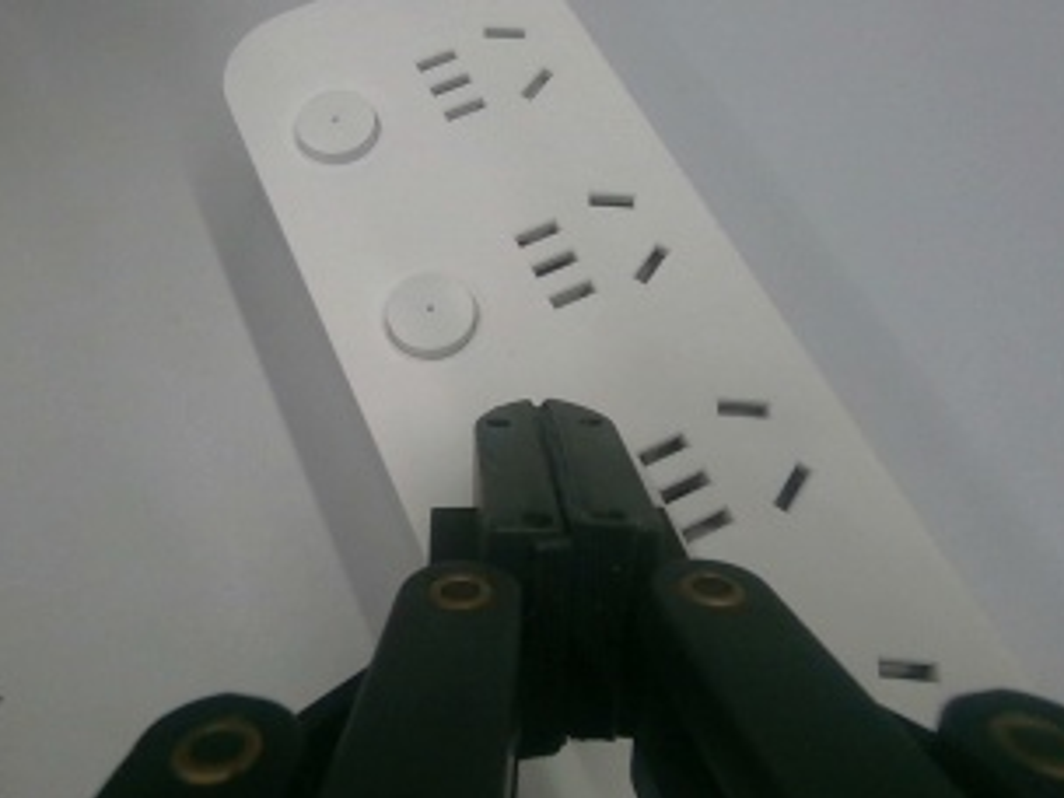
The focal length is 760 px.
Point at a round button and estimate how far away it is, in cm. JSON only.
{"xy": [337, 131], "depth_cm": 13.5}
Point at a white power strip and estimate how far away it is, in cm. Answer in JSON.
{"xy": [523, 271], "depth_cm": 12.6}
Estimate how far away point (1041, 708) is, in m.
0.06
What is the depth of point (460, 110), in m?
0.14
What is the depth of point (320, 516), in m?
0.14
